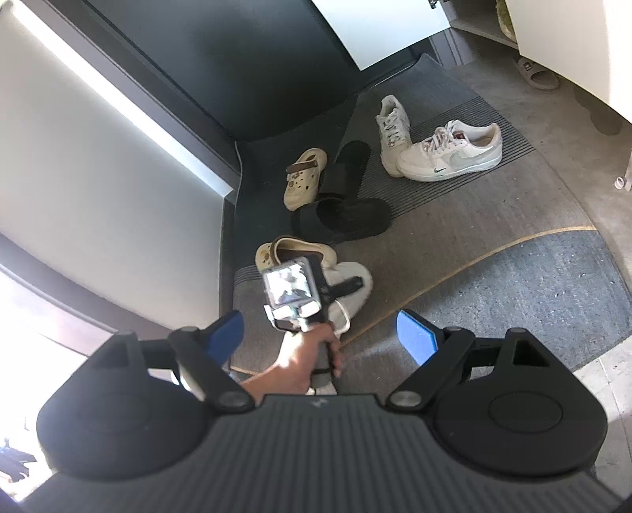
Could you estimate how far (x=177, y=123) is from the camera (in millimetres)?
902

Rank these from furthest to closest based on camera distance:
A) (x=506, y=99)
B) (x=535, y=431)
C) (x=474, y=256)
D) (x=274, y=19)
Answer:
(x=274, y=19), (x=506, y=99), (x=474, y=256), (x=535, y=431)

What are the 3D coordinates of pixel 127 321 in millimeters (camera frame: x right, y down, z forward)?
(-437, 169, 539)

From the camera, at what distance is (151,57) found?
0.84 metres

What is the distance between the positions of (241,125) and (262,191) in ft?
1.15

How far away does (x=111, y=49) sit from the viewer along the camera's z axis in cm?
66.8

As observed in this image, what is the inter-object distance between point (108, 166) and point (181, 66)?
0.53 m

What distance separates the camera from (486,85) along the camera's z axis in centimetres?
73.9

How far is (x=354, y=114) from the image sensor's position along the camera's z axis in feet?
3.39

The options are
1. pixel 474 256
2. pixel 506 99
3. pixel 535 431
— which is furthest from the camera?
pixel 506 99

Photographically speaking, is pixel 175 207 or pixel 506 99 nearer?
pixel 506 99

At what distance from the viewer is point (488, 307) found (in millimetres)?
479

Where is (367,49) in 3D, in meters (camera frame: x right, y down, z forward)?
(0.149, -0.646, 0.805)

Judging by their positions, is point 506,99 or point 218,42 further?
point 218,42

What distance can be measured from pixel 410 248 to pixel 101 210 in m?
0.78

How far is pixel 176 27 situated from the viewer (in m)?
0.77

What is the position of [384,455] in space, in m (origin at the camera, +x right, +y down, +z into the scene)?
(0.011, 0.037, 0.041)

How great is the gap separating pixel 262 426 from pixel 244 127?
51.14 inches

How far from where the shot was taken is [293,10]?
2.645 feet

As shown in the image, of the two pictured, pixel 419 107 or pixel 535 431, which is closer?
pixel 535 431

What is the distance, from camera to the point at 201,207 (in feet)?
3.37

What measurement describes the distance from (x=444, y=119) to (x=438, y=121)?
2.1 centimetres

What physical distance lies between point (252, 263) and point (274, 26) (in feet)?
2.83
